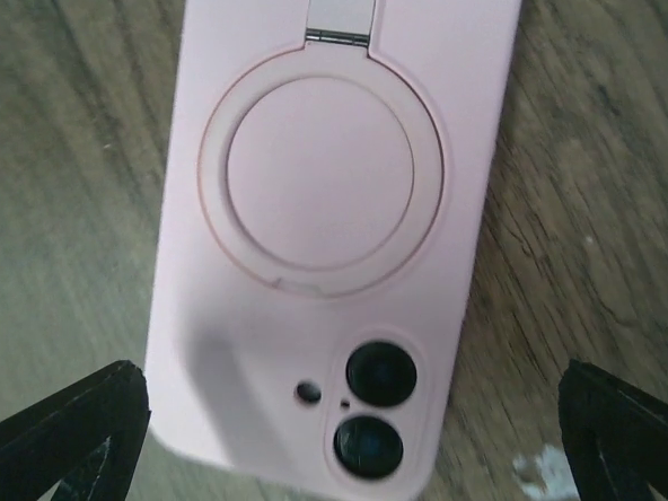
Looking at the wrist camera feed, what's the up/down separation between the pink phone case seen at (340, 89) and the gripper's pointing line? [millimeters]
up by 58 mm
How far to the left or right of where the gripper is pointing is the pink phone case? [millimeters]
left by 3 mm
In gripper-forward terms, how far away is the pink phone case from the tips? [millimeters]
30 mm
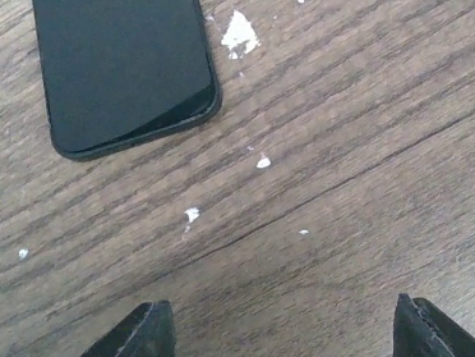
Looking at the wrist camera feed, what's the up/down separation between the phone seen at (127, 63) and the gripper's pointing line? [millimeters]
up by 16 mm
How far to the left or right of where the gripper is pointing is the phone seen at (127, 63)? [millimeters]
left by 64 mm
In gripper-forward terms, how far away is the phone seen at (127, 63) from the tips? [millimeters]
130 mm
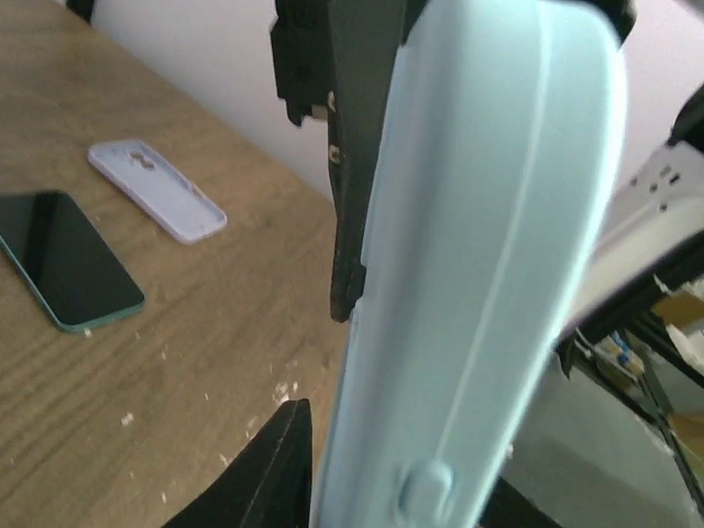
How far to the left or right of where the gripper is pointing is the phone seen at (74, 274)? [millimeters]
left by 233 mm
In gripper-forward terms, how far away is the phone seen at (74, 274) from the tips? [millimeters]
244 mm
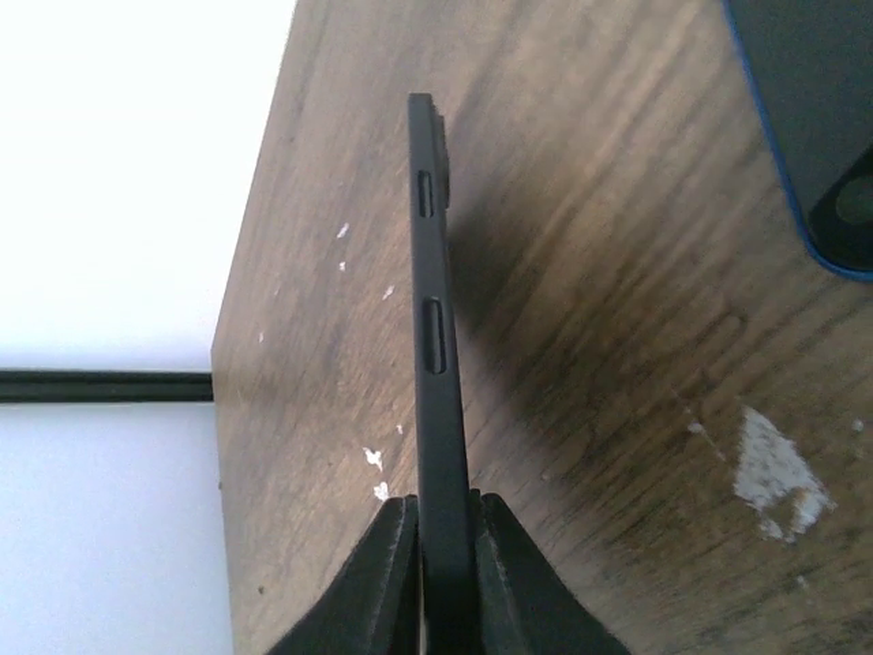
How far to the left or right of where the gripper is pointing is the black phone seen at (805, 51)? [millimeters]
right by 60 mm
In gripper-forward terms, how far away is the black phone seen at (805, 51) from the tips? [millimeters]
28 mm
